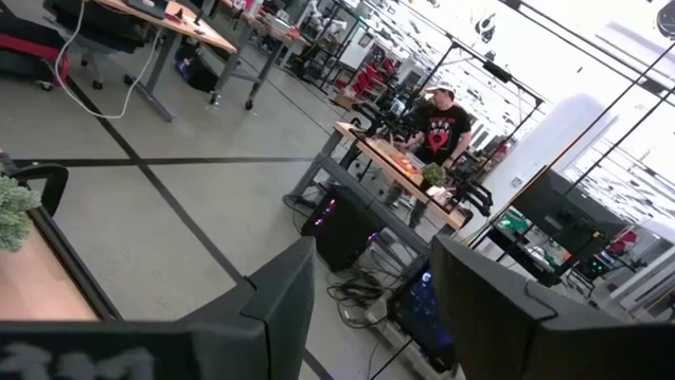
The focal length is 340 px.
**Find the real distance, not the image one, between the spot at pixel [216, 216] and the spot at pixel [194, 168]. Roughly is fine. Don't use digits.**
fifty-two centimetres

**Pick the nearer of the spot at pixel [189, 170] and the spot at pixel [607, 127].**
the spot at pixel [189, 170]

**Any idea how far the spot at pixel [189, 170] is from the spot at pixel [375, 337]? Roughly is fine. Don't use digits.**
one hundred seventy-eight centimetres

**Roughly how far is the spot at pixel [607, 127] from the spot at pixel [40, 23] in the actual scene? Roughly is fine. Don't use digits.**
five hundred twenty centimetres

